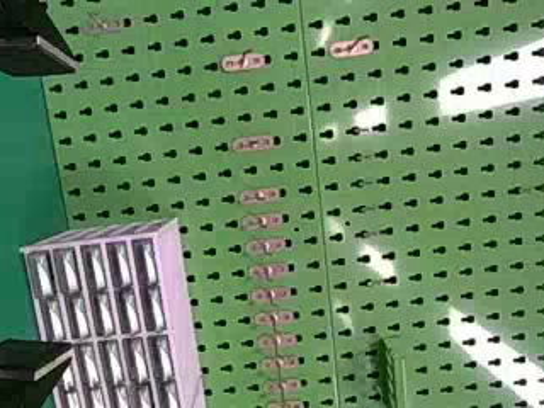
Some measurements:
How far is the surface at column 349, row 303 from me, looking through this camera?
744 mm
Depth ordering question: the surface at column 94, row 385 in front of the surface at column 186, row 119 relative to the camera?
yes
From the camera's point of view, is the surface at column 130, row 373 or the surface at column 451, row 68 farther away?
the surface at column 451, row 68
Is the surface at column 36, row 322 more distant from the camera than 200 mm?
yes
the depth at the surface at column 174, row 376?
583 mm
